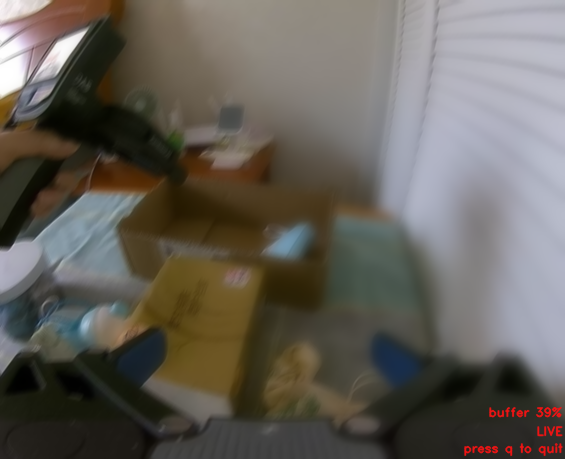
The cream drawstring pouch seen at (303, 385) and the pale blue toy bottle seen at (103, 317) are 16.7 centimetres apart.
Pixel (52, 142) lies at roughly 18.8 centimetres from the camera.
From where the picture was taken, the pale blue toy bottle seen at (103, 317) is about 22.3 centimetres away.
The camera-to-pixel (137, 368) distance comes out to 9.6 centimetres.
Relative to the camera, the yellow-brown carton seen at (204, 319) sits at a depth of 22.4 centimetres.
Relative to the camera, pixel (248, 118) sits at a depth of 97.1 centimetres.
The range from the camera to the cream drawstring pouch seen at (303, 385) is 20.8 centimetres.
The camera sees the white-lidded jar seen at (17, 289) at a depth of 23.0 centimetres.
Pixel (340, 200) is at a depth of 108.7 centimetres.
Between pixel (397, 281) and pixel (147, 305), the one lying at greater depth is pixel (397, 281).
